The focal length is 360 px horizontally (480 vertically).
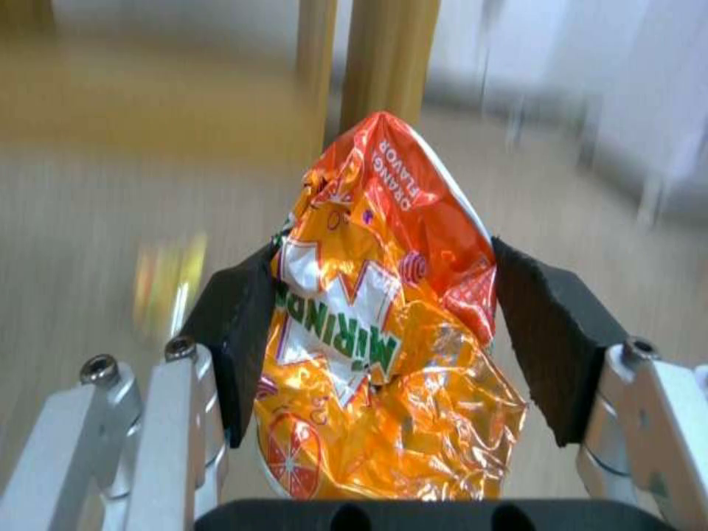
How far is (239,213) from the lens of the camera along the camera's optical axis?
23.73 inches

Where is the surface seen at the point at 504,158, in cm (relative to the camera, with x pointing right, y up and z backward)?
(43.5, 24.1, -104.6)

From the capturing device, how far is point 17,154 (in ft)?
1.948

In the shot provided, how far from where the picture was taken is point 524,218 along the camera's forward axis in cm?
79.5

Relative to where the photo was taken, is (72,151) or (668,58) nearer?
(72,151)

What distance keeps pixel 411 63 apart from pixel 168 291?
0.412 meters

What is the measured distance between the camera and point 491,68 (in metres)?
1.294

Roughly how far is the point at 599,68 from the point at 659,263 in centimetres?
89.7

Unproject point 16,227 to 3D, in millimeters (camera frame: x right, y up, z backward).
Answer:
(-469, 42, -489)

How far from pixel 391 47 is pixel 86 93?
0.505 meters

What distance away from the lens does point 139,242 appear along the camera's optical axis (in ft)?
1.690

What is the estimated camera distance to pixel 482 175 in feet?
3.045

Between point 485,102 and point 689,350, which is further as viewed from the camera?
point 485,102

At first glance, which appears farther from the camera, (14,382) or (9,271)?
(9,271)

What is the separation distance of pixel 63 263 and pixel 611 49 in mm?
1740

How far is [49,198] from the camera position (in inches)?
21.35

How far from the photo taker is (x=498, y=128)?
123.8cm
